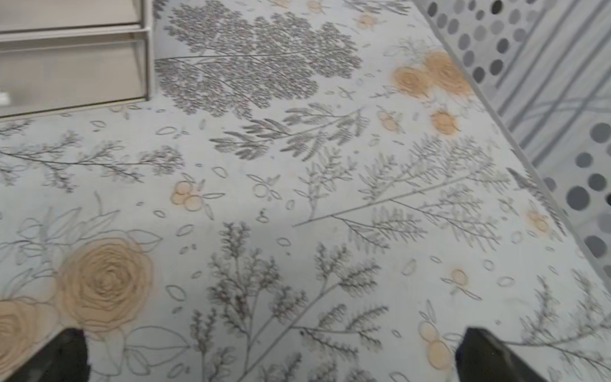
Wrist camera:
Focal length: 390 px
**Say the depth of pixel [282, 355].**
18.2 cm

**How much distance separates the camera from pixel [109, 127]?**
20.4 cm

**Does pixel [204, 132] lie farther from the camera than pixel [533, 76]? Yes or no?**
No

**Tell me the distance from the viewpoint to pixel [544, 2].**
32.7 cm

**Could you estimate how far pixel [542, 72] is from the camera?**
34.1 cm

